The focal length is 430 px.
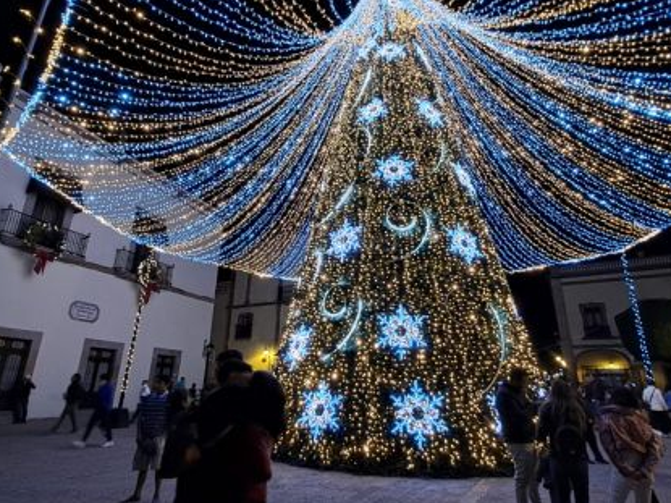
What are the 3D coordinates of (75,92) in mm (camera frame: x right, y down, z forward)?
(-3661, -2241, 6168)

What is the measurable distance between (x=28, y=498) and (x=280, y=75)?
656 cm

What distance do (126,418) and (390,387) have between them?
10.9 m

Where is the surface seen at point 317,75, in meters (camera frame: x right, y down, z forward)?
(-0.32, -3.25, 7.93)

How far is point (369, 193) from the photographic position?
23.7ft

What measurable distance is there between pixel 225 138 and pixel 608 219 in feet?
28.6

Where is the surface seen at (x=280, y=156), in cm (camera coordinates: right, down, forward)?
(-116, -204, 922)

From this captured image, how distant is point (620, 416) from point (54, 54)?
6.01 metres

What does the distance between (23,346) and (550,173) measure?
1439 centimetres

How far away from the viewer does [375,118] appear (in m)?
7.53

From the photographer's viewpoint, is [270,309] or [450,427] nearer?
[450,427]

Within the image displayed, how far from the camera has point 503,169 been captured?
9944 millimetres

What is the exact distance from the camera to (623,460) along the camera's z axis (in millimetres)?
3382

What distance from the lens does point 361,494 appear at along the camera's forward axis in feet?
16.3

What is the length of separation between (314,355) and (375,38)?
5824 millimetres

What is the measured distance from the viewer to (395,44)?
7898mm

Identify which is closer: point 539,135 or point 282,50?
point 282,50

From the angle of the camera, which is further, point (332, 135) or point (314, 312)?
point (332, 135)

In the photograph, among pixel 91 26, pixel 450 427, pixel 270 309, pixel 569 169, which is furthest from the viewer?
pixel 270 309

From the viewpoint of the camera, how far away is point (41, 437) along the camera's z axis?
10219mm

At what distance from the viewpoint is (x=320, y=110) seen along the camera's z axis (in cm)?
862

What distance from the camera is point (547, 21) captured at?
18.4ft

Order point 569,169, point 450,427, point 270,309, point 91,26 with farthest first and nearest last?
point 270,309 > point 569,169 > point 450,427 > point 91,26
